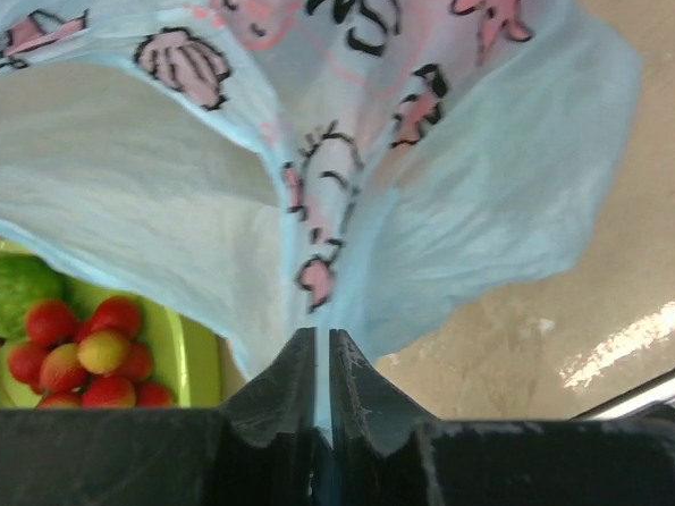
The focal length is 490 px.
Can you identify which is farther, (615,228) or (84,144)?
(615,228)

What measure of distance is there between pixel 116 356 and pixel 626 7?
43.0cm

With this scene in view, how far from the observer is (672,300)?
306 mm

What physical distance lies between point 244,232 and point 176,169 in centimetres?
4.4

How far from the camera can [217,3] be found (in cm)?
19.4

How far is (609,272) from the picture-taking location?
0.317 meters

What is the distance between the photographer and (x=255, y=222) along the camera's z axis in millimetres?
217

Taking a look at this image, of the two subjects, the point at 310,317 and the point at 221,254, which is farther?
the point at 221,254

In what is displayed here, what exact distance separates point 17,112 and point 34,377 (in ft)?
0.891

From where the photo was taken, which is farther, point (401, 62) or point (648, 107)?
point (648, 107)

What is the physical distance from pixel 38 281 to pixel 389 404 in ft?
1.411

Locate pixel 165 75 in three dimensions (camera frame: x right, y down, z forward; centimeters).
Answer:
(-7.1, -7.2, 19.9)

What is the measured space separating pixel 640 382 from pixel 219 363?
0.303 meters

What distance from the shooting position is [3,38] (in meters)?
0.193

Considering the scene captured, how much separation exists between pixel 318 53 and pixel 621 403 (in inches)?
11.18

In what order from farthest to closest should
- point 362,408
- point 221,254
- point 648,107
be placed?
point 648,107, point 221,254, point 362,408

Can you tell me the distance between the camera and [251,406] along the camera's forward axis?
8.4 cm

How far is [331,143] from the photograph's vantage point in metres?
0.193

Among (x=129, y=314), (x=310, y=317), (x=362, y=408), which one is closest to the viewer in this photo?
(x=362, y=408)

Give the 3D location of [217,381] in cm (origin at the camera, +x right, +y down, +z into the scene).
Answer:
(-9.8, 10.4, 39.5)

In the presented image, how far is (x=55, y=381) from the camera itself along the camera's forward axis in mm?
387

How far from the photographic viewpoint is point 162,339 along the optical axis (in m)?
0.420

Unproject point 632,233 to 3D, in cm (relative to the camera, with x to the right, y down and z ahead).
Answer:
(18.6, -1.2, 31.2)
